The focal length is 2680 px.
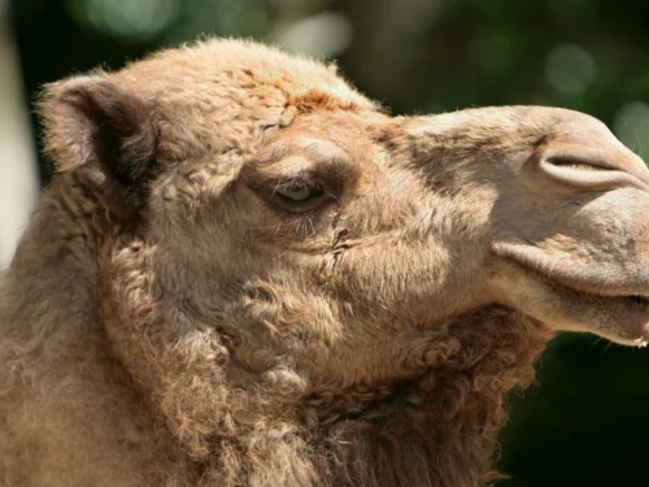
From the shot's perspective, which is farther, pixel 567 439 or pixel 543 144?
pixel 567 439

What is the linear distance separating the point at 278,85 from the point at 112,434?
0.99 metres

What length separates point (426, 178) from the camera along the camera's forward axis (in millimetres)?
5749

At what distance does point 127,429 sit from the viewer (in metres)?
5.67

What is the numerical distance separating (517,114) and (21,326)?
118 centimetres

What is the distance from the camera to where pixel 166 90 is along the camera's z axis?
242 inches

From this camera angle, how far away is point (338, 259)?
5.72 meters

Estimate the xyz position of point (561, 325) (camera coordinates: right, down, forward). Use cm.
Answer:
(47, 16, 530)

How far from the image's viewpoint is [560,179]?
527cm

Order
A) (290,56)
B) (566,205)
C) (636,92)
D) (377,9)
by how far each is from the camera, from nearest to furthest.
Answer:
(566,205) < (290,56) < (636,92) < (377,9)

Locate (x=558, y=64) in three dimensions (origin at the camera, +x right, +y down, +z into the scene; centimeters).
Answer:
(123, -94, 1407)

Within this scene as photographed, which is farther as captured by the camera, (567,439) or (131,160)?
(567,439)

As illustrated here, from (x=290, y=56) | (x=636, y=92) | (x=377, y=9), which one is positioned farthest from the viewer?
(x=377, y=9)

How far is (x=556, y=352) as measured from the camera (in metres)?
14.8

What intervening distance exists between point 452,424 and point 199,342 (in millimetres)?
564

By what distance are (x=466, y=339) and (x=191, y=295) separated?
62 centimetres

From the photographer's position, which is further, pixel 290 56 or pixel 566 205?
pixel 290 56

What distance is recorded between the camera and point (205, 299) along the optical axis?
227 inches

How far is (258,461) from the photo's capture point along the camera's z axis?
5.56 metres

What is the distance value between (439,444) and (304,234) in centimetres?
54

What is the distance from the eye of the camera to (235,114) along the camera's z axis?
603 centimetres

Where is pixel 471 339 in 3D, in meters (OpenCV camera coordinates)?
(0.31, 0.20, 5.56)

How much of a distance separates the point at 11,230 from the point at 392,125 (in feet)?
25.9
